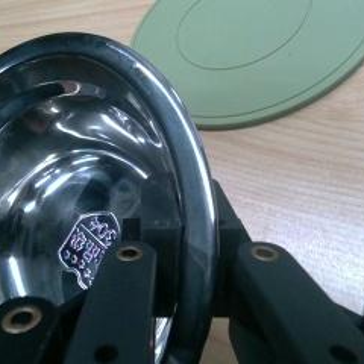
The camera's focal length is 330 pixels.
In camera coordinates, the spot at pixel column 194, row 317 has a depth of 0.070 metres.
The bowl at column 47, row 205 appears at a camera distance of 0.140 metres.
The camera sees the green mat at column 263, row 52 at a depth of 0.195 metres.
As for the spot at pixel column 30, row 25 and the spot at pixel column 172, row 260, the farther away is the spot at pixel column 30, row 25.
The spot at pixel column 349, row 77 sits 0.174 metres from the camera.
